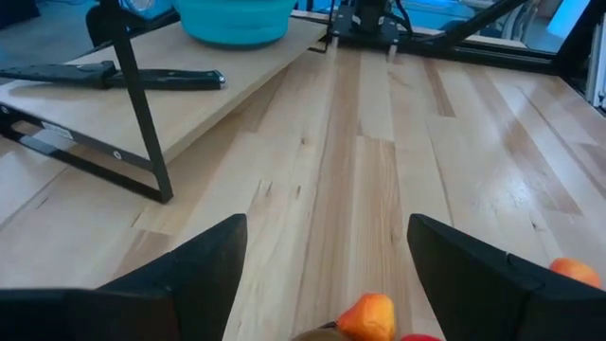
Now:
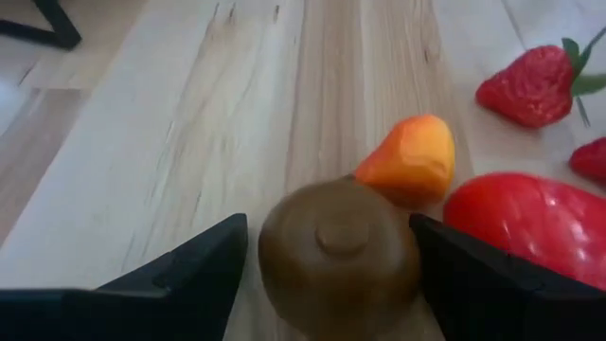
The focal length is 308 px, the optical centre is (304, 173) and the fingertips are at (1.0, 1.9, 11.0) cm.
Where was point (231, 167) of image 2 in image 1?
[261, 304]
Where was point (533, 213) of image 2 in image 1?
out of view
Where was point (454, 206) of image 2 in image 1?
out of view
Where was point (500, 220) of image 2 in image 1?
out of view
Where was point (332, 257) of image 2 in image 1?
out of view
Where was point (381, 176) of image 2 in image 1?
[351, 329]
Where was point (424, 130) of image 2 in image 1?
[376, 305]
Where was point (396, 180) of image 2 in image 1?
[359, 333]
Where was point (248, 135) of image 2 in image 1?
[274, 282]
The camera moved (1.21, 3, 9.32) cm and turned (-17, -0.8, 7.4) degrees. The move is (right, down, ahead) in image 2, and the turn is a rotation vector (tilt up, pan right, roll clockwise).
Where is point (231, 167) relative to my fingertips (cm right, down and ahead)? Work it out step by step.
In image 1: (261, 304)
Lens distortion: small
With the camera's turn undone = (261, 304) rotated by (17, 0.8, -7.4) degrees = (279, 209)
Disparity in x = 279 - 231 = 48 px
Pixels from centre = 279 - 304 = -25 px
Depth = (focal length · move right - pixels from centre · move ahead) / disparity = (308 · 1.21 - (-25) · 9.32) / 48 = (372.68 - (-233)) / 48 = 605.68 / 48 = 12.6 cm
Right of the camera = (x - centre x) · depth / focal length = (231 - 304) · 12.6 / 308 = -3.0 cm
Down from the camera = (y - centre y) · depth / focal length = (167 - 173) · 12.6 / 308 = -0.2 cm
Offset = (right, down, depth) - fingertips = (-3.0, -0.2, 12.6) - (1.0, 1.9, 11.0) = (-4.0, -2.1, 1.6) cm
If I closed now, would that point be between the fingertips? no
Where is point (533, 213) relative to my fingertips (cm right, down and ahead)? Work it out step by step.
In image 1: out of view, so can't triangulate
Estimated depth ≈ 9.2 cm
Right of the camera = (x - centre x) · depth / focal length = (533 - 304) · 9.2 / 308 = 6.8 cm
Down from the camera = (y - centre y) · depth / focal length = (213 - 173) · 9.2 / 308 = 1.2 cm
Offset = (right, down, depth) - fingertips = (6.8, 1.2, 9.2) - (1.0, 1.9, 11.0) = (5.8, -0.7, -1.8) cm
If I closed now, would that point be between the fingertips? no
